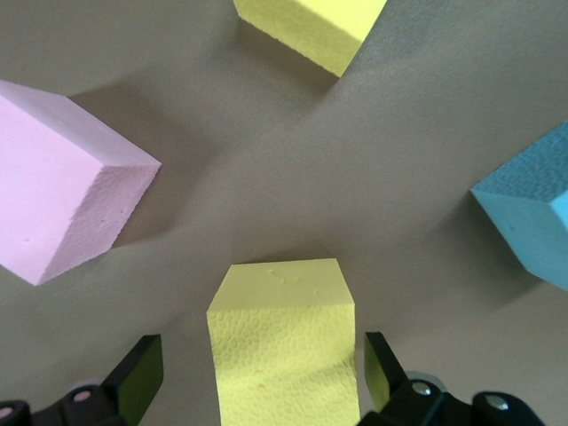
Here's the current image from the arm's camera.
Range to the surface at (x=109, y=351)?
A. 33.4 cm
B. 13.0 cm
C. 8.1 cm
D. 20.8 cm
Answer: D
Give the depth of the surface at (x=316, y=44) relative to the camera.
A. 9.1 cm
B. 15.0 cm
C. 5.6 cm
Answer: B
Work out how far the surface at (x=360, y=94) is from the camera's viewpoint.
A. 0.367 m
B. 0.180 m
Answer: B
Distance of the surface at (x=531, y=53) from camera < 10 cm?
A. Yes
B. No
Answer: B
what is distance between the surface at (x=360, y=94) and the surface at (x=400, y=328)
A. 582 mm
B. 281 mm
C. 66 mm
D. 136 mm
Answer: D
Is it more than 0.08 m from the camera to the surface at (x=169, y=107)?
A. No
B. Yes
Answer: B
